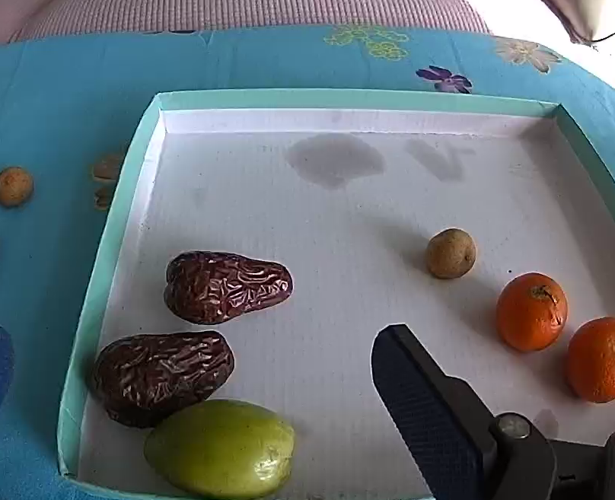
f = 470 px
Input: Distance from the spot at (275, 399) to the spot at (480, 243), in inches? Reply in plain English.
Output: The distance from the spot at (480, 243) to the spot at (275, 399) is 5.6 inches.
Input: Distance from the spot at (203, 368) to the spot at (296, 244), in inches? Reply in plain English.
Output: The distance from the spot at (296, 244) to the spot at (203, 368) is 3.5 inches.
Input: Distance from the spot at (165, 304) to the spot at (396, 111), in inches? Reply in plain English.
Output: The distance from the spot at (396, 111) to the spot at (165, 304) is 7.6 inches.
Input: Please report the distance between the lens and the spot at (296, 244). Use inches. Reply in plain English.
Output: The spot at (296, 244) is at a depth of 9.5 inches.
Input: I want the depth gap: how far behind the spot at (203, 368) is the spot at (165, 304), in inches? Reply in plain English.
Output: From the viewpoint, the spot at (165, 304) is farther than the spot at (203, 368) by approximately 1.5 inches.
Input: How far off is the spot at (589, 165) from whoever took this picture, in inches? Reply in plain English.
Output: In this image, the depth of the spot at (589, 165) is roughly 10.8 inches.
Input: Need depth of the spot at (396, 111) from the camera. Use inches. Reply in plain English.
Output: The camera is separated from the spot at (396, 111) by 11.7 inches.
